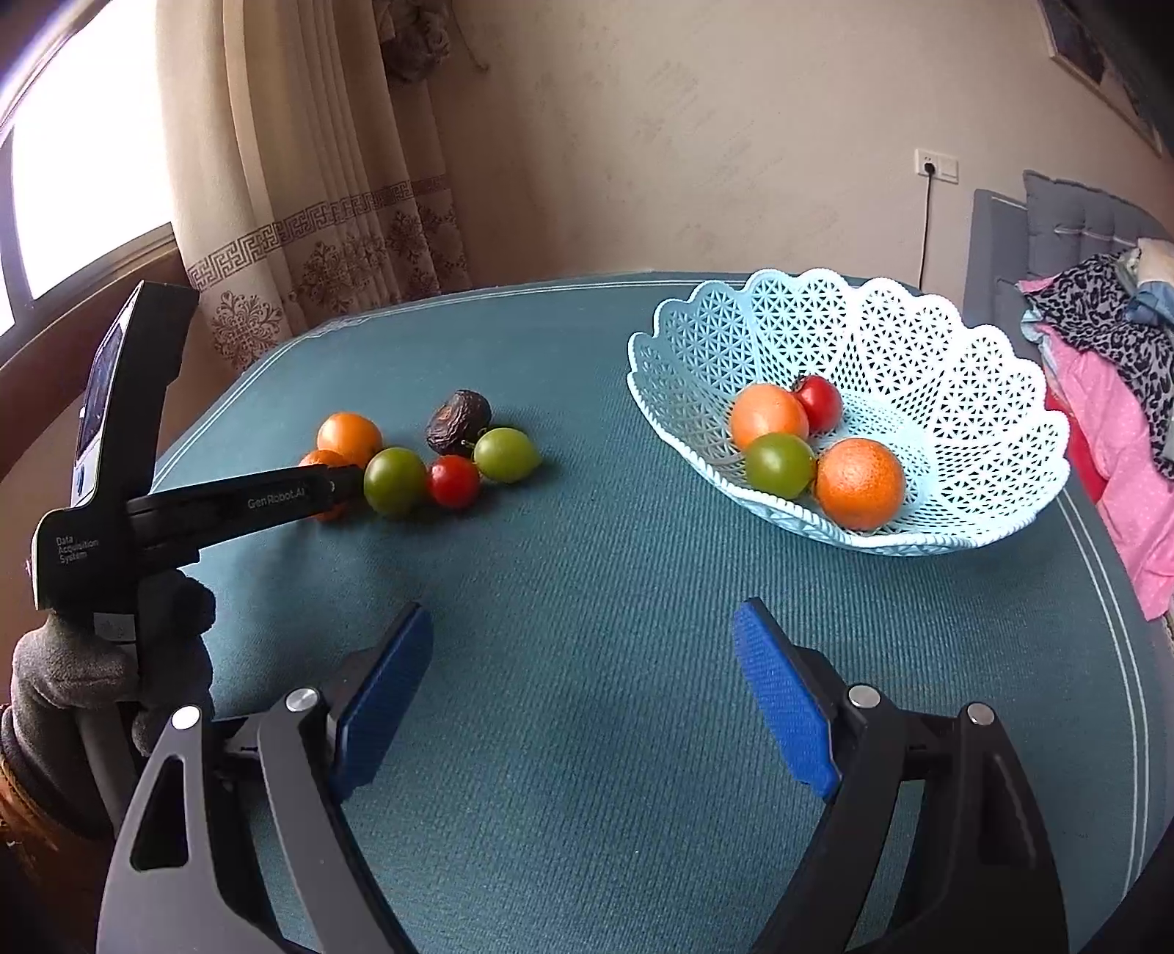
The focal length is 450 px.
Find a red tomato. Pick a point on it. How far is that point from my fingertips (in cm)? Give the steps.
Where the fingertips would meet: pixel (586, 608), depth ≈ 12.9 cm
Red tomato: pixel (454, 478), depth ≈ 20.8 cm
Forward = object depth - fingertip depth = 20.8 - 12.9 = 7.9 cm
Right of the fingertips ≈ -6.1 cm
Down from the fingertips ≈ -3.9 cm
Total distance = √(forward² + right² + down²) = √(7.9² + (-6.1)² + (-3.9)²) = 10.7 cm
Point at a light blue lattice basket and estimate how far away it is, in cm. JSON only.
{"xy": [943, 392], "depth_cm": 19.2}
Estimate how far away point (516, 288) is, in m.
0.48
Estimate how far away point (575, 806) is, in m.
0.11
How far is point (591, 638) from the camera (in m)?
0.16
